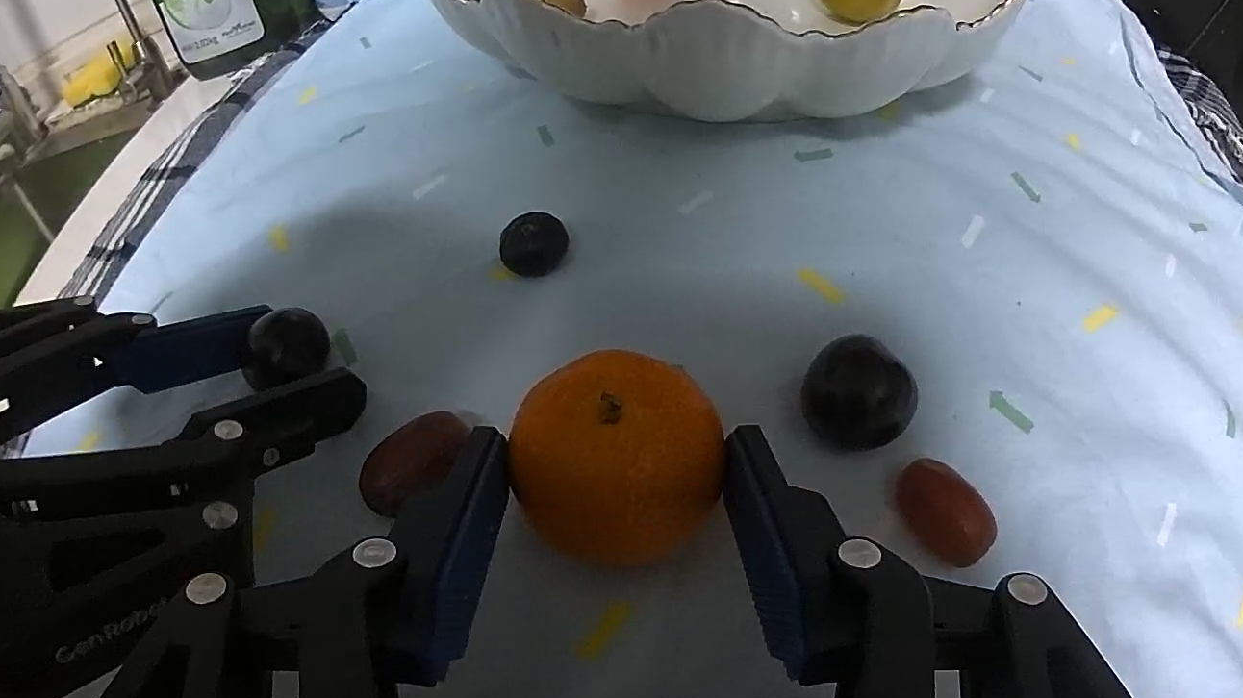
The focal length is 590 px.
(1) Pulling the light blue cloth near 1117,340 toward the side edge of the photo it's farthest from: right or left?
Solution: Left.
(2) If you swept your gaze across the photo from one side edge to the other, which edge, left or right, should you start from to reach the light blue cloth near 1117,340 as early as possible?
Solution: Right.
